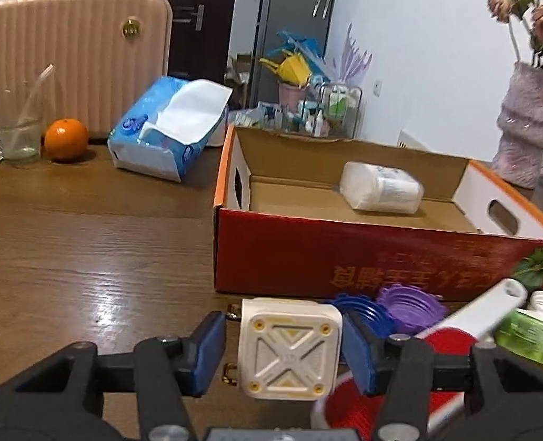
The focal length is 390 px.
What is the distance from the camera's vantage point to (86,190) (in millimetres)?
419

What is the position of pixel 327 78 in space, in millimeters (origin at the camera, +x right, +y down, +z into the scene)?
(345, -893, 2334)

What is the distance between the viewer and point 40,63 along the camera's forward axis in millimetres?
473

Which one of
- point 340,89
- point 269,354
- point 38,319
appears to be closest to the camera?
point 269,354

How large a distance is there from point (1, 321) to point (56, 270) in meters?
0.071

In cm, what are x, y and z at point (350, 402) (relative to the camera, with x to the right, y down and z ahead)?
(4.0, 9.4, 18.4)

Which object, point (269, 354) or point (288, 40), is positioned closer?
point (269, 354)

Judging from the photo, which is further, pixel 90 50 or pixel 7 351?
pixel 90 50

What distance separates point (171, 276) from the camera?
1.005ft

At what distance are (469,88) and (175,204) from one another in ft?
3.866

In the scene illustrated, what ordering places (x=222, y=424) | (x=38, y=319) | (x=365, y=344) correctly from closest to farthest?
(x=365, y=344)
(x=222, y=424)
(x=38, y=319)

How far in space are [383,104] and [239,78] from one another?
2497mm

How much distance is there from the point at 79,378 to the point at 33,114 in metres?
0.526

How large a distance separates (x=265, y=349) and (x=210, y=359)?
3.6cm

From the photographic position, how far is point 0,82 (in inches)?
18.44

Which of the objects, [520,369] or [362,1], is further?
[362,1]

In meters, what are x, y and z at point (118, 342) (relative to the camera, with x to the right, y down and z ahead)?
(-0.100, 0.079, 0.234)

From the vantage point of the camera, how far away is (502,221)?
41.3 centimetres

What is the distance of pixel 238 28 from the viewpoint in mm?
4366

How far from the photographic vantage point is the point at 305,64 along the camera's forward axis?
261.4 centimetres

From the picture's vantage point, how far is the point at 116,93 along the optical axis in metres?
0.522

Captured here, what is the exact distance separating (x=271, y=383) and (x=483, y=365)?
0.281ft

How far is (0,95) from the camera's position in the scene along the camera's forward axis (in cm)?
43.9
